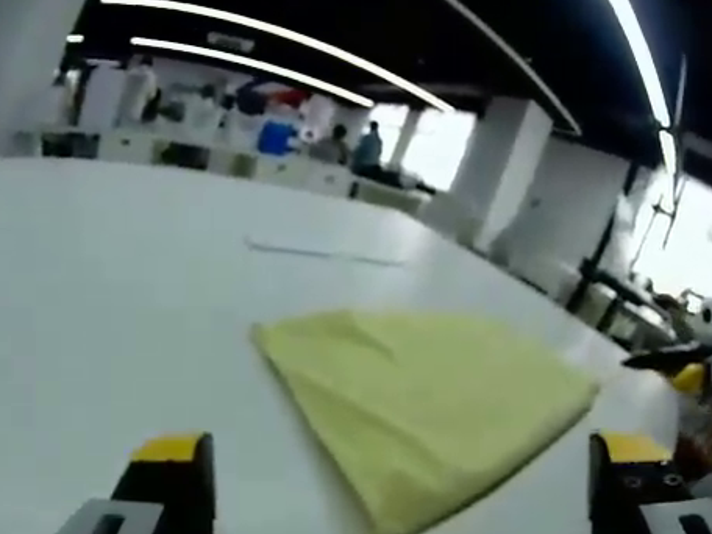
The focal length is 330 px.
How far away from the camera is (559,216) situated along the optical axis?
415.2 cm

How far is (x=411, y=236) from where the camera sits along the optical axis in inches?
36.53

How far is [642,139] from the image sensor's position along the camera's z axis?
2.925 meters

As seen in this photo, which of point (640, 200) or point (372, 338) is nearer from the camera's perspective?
point (372, 338)

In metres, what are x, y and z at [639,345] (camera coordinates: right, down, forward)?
(1.783, 0.465, 1.487)

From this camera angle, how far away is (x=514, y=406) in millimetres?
272

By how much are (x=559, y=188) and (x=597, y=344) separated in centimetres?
462.2

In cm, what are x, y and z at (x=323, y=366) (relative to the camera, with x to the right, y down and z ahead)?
(-2.6, 7.8, 25.4)

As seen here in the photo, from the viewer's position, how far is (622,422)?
0.282 meters

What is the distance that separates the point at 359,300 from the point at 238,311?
162mm

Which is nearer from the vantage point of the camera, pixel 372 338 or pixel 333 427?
pixel 333 427

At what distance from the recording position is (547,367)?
36.9 centimetres

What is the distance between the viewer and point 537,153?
13.298ft

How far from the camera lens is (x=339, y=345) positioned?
29.0cm

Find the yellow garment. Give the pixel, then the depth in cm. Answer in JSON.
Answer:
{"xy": [425, 400], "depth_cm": 25.4}

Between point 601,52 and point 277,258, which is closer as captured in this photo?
point 277,258

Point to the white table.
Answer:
[58, 306]

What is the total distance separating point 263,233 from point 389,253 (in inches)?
10.32

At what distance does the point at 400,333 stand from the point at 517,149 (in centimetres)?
440.3
